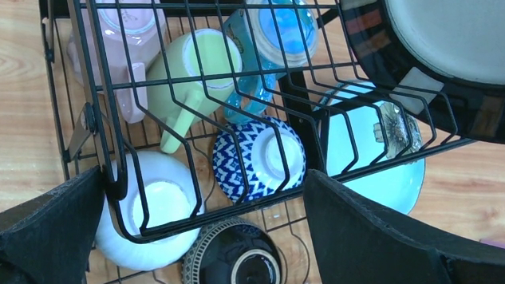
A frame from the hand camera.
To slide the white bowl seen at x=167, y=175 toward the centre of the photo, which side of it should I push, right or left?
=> Left
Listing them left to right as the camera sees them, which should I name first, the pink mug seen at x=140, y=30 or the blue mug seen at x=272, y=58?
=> The pink mug
